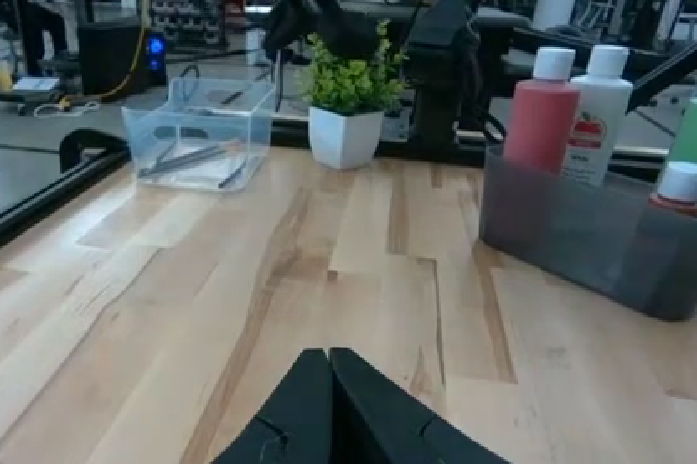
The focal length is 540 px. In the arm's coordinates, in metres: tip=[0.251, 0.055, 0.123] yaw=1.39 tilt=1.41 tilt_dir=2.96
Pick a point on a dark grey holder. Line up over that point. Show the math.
Dark grey holder: at (659, 258)
Where the gripper would land: below the image
Offset right in the image ≈ 0.263 m
Offset up in the image ≈ 0.253 m
Image right, in the arm's axes = (cos(yaw), sin(yaw)) = (cos(1.39), sin(1.39)) = (0.180, 0.984)
Image up, in the arm's axes = (-sin(yaw), cos(yaw)) = (-0.984, 0.180)
Move = offset right · image right + offset up · image up = 0.263 · (0.180, 0.984) + 0.253 · (-0.984, 0.180) = (-0.202, 0.304) m
New position = tip + move = (0.251, 0.055) + (-0.202, 0.304) = (0.049, 0.359) m
Distance to move = √((-0.202)² + 0.304²) = 0.365 m
Lined up before the move (within 0.02 m)? 0.365 ≥ 0.02, so no
